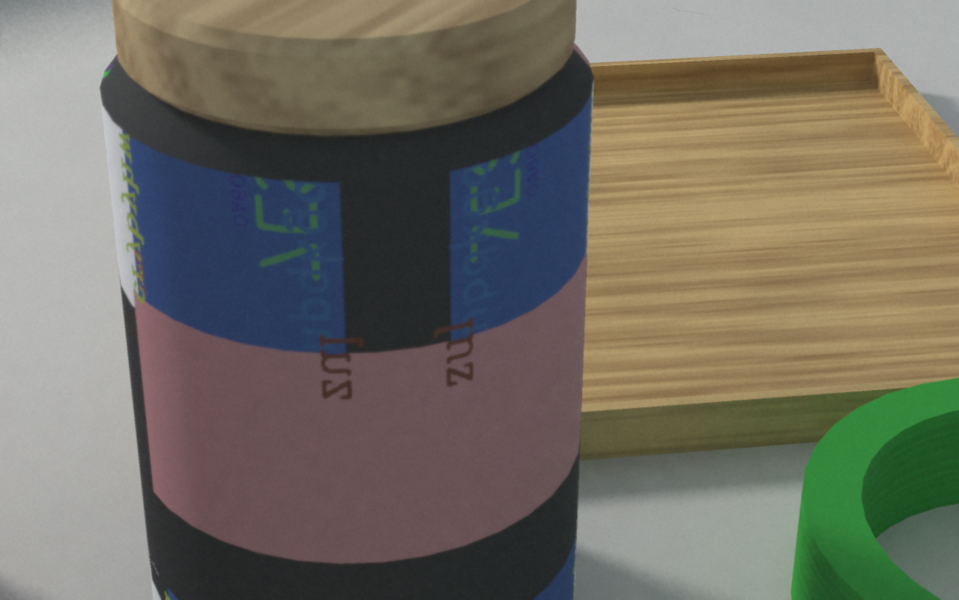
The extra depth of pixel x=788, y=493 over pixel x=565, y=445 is 7.3cm.
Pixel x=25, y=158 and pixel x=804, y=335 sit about 23.1cm from each other.
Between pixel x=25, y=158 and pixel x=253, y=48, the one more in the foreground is pixel x=253, y=48.
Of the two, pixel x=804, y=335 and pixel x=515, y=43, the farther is pixel x=804, y=335.
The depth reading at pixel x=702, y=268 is 47.2cm.
